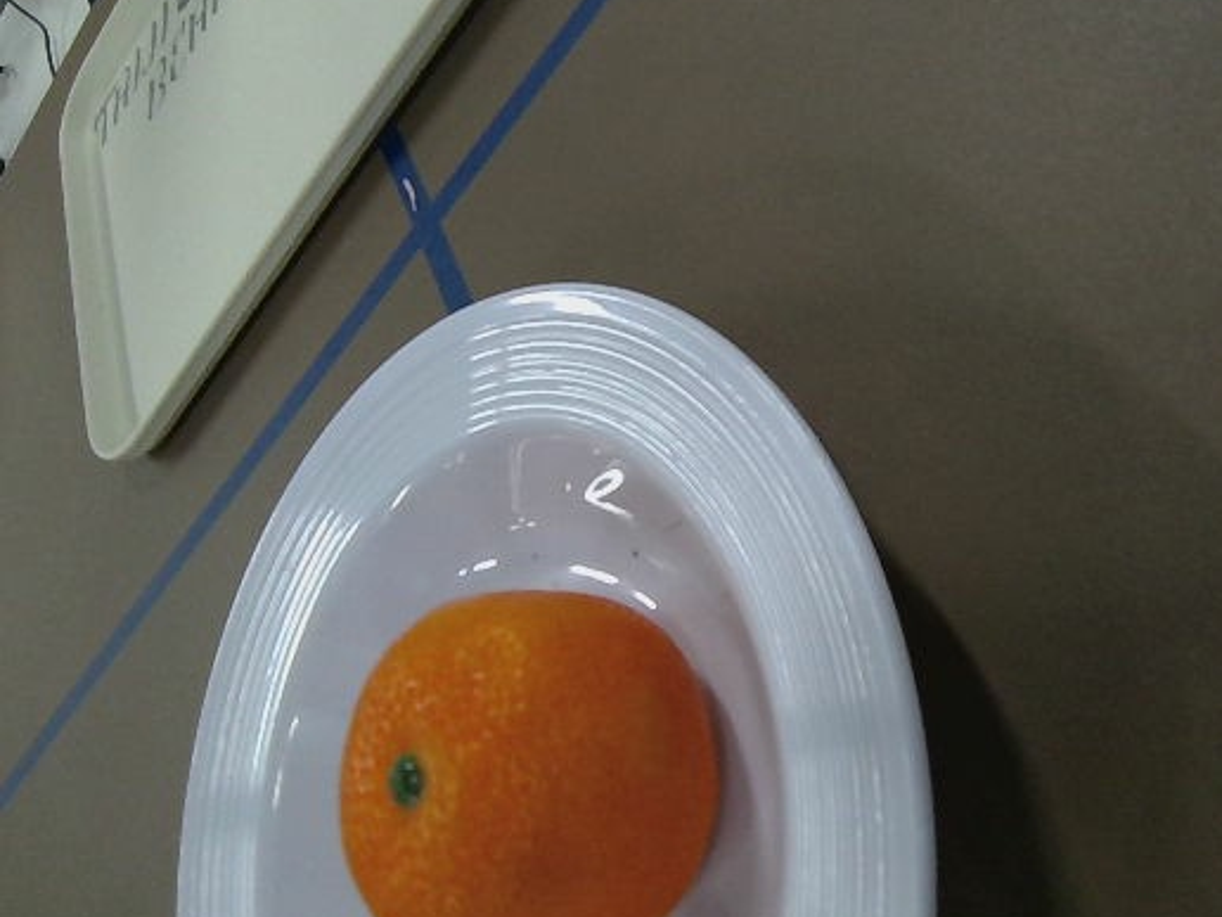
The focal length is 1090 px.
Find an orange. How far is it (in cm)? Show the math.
Position in the image: (529, 759)
Edges: (342, 784), (716, 784)
Span in pixels = 716 − 342 = 374 px
Real span ≈ 6.0 cm
Depth = focal length × real span / span in pixels = 1090 × 6.0 / 374 = 17.5 cm
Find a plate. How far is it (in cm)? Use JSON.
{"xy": [571, 437], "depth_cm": 21.4}
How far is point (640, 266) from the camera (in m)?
0.267
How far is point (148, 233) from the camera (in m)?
0.468
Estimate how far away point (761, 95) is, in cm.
25.3
